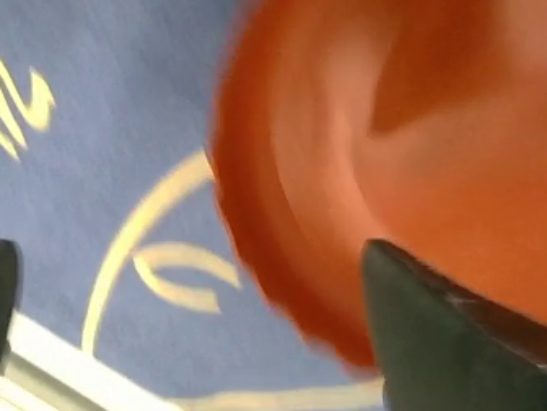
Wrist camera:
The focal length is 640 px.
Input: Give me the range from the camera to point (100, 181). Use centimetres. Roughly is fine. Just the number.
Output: 21
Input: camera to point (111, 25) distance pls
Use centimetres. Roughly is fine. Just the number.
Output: 17
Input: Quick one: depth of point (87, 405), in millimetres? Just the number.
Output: 306
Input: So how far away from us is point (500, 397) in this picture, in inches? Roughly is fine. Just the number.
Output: 3
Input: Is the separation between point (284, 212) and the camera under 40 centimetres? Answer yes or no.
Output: Yes.
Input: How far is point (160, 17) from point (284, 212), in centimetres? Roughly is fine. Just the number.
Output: 6
